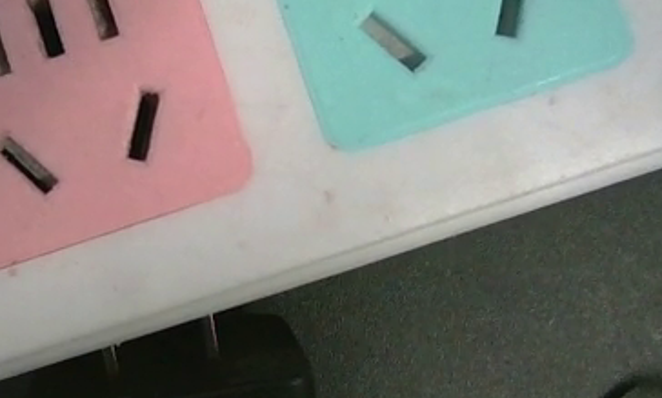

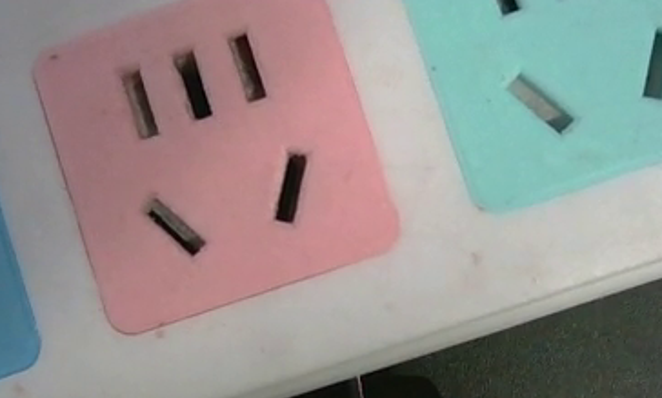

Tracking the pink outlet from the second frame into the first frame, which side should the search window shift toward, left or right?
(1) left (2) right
1
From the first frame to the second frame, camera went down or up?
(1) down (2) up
2
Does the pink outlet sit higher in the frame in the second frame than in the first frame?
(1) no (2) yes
1
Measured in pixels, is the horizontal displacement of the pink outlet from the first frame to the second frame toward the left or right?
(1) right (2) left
1
